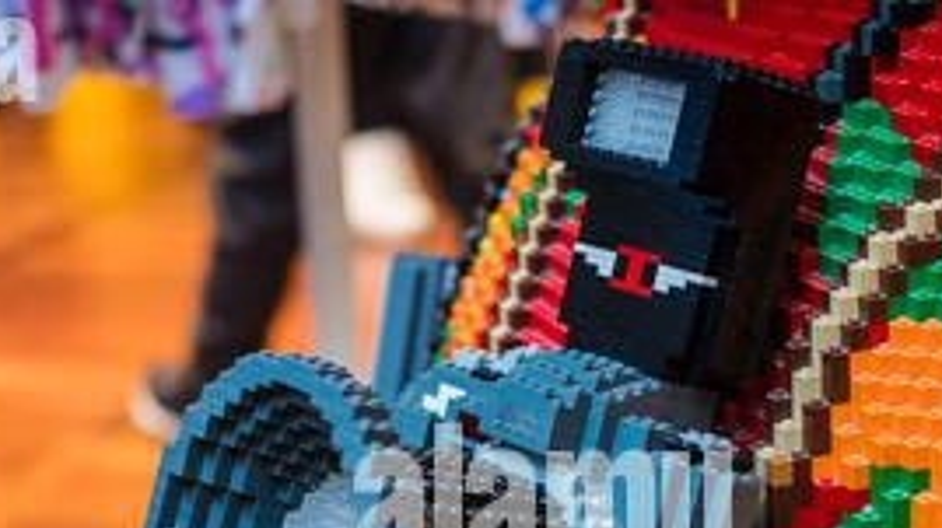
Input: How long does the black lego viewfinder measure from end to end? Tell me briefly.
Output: Around 0.17 meters, longest side.
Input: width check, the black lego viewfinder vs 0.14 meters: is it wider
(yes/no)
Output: no
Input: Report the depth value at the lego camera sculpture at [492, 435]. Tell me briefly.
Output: Roughly 1.85 meters.
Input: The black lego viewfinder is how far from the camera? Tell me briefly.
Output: The camera is 1.86 meters from the black lego viewfinder.
